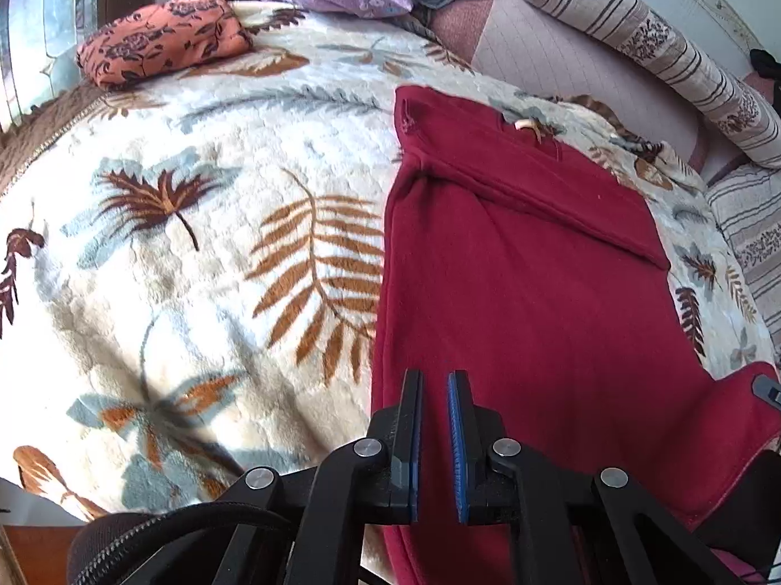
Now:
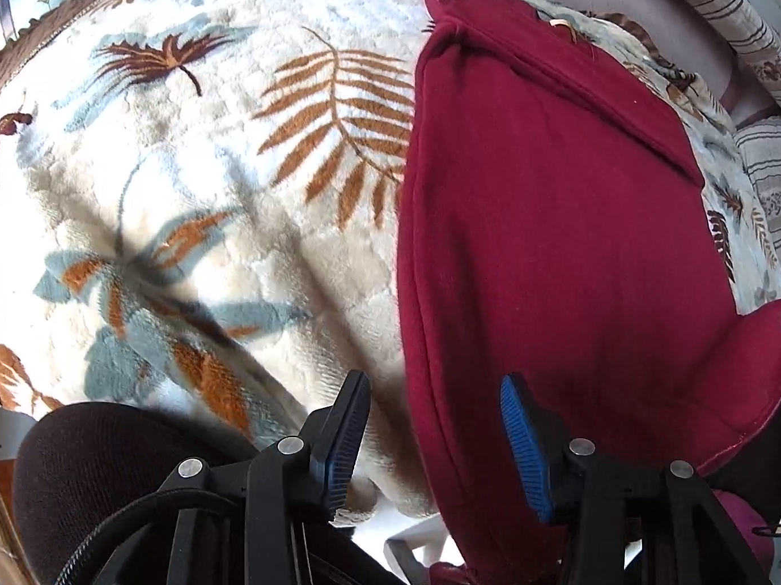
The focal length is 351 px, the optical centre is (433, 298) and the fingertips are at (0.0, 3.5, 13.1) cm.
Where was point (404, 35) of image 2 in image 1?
[375, 169]
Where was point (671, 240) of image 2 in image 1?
[632, 340]
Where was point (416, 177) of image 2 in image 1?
[386, 328]
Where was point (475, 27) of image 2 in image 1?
[439, 158]
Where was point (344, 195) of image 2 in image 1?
[327, 355]
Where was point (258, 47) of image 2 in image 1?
[244, 194]
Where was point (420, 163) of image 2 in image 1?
[389, 314]
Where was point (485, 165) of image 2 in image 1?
[447, 309]
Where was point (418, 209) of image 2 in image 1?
[388, 360]
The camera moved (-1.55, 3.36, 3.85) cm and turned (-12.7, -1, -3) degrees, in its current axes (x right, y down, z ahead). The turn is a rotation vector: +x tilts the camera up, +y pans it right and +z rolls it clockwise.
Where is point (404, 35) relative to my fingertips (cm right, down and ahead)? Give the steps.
Same point in image 1: (375, 169)
Lens distortion: too large to triangulate
Depth ≈ 22.4 cm
Right of the camera ≈ -2.4 cm
Down from the camera ≈ -21.3 cm
From the fingertips = (right, down, depth) - fingertips = (-2.4, -21.3, 22.4) - (0.0, 3.5, 13.1) = (-2.4, -24.8, 9.3) cm
If I closed now, would that point be between the fingertips? no
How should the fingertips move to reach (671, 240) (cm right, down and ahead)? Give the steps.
Same point in image 1: (632, 340)
Lens distortion: too large to triangulate
Depth ≈ 24.3 cm
Right of the camera ≈ 20.1 cm
Down from the camera ≈ -4.9 cm
From the fingertips = (right, down, depth) - fingertips = (20.1, -4.9, 24.3) - (0.0, 3.5, 13.1) = (20.1, -8.4, 11.2) cm
If I closed now, would that point be between the fingertips? no
